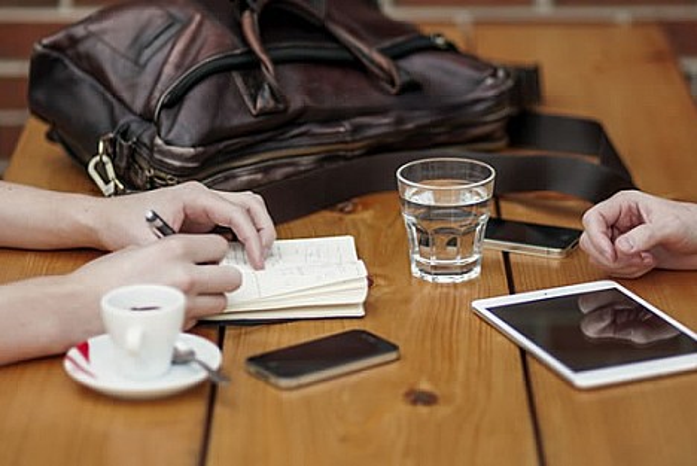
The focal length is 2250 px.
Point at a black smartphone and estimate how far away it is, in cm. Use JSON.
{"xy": [322, 359], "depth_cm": 165.9}
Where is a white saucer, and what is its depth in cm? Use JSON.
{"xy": [113, 384], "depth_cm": 159.1}
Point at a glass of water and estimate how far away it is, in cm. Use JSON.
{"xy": [446, 216], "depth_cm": 183.9}
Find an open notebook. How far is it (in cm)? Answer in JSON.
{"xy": [300, 282], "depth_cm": 176.9}
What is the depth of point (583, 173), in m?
2.09
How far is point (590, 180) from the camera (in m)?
2.08
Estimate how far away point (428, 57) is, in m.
2.18
